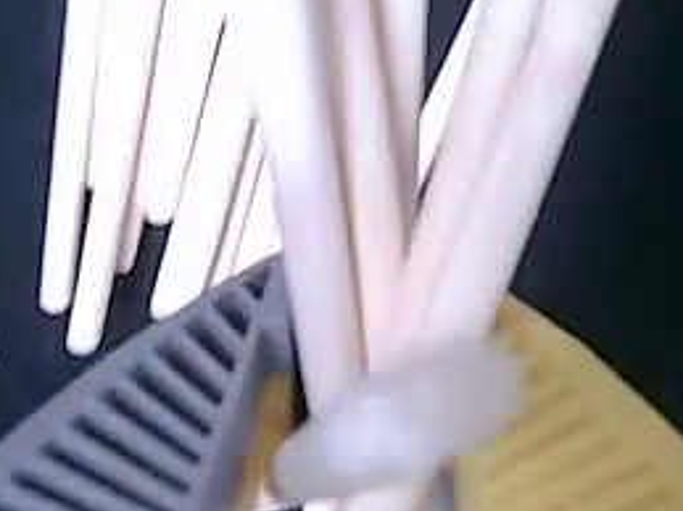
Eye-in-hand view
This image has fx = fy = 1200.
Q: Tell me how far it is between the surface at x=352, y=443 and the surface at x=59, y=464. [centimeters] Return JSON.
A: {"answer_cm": 2.6}
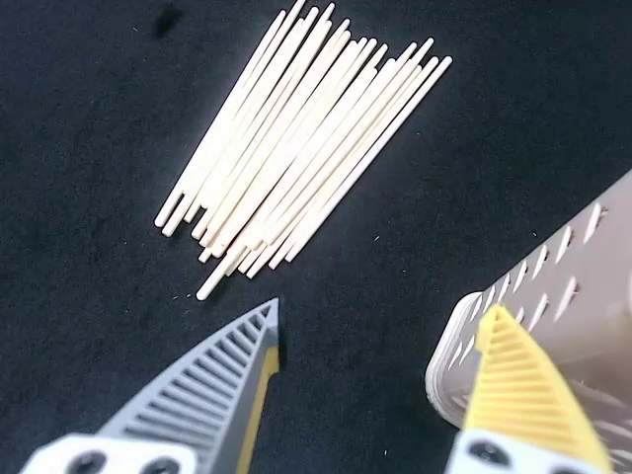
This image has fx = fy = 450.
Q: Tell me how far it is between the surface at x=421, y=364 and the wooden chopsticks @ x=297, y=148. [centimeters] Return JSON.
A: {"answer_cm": 14.8}
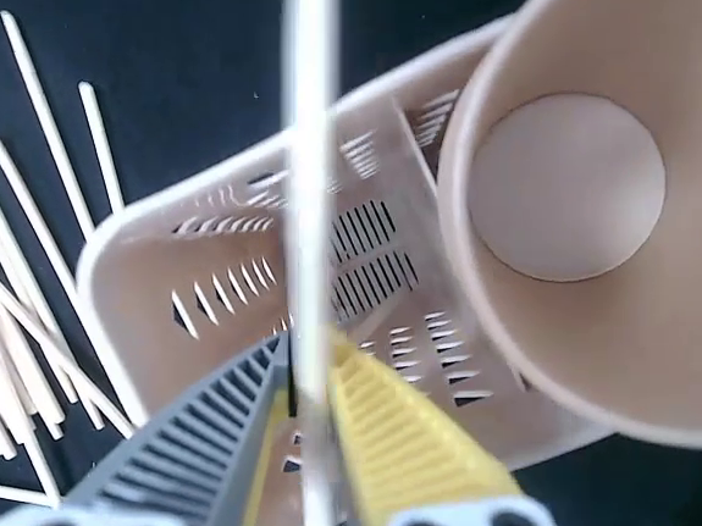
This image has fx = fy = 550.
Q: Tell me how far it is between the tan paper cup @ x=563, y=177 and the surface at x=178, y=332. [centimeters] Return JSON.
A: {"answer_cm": 11.7}
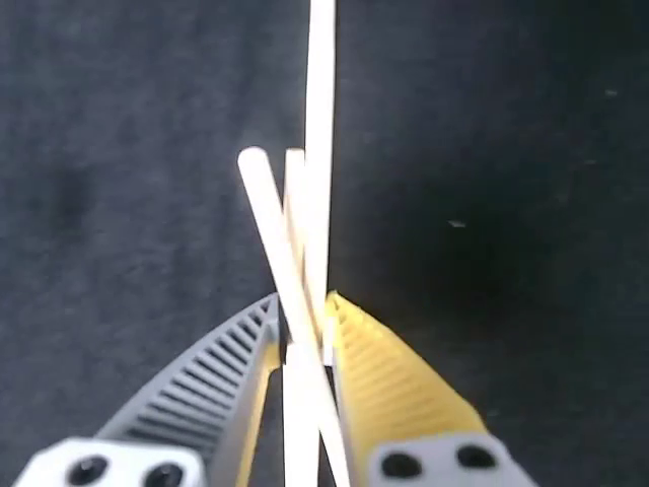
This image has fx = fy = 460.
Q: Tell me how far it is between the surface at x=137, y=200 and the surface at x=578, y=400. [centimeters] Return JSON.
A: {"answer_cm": 12.9}
